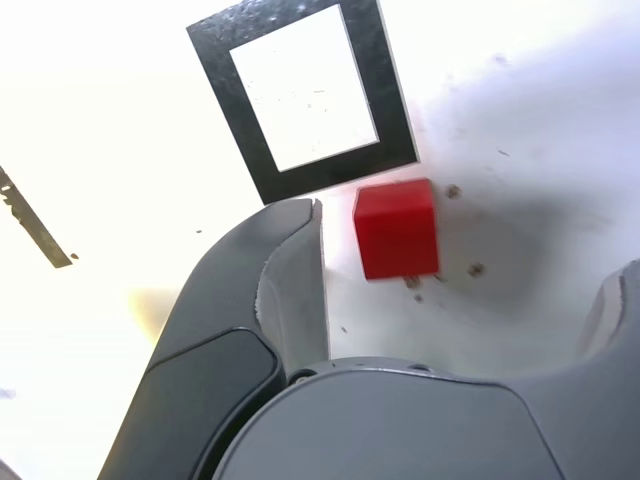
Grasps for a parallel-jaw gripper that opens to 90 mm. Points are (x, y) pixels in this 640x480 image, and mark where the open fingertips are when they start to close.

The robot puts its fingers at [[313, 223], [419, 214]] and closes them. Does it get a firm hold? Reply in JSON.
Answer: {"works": false, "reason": "finger_hits_object"}

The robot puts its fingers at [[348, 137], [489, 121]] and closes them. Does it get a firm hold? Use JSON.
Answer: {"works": false, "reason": "misses"}

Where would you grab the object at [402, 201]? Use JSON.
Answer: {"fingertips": [[344, 228], [453, 214]]}

